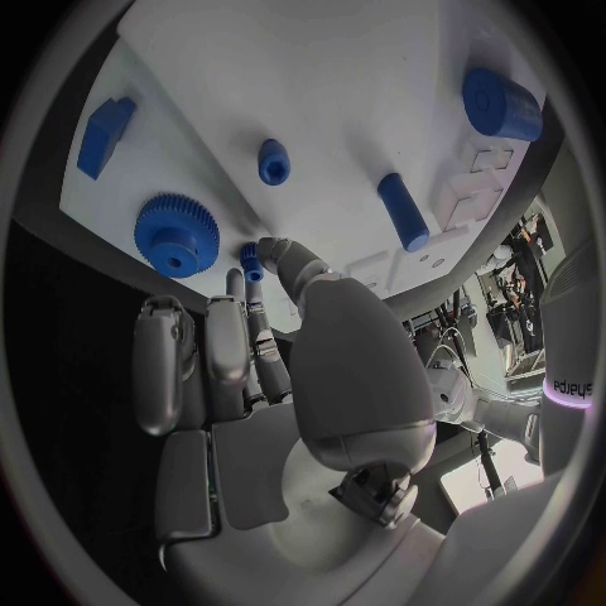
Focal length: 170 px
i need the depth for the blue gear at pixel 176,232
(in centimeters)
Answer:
I'd say 8.3cm.
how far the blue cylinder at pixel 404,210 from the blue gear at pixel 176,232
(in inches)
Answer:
Around 5.1in.
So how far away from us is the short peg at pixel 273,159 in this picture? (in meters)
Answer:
That's 0.055m.
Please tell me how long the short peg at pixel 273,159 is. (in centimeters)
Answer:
I'd guess 1.8cm.
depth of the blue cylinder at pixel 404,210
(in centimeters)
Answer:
7.4cm.
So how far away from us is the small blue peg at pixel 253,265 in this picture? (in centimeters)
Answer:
Around 12.8cm.
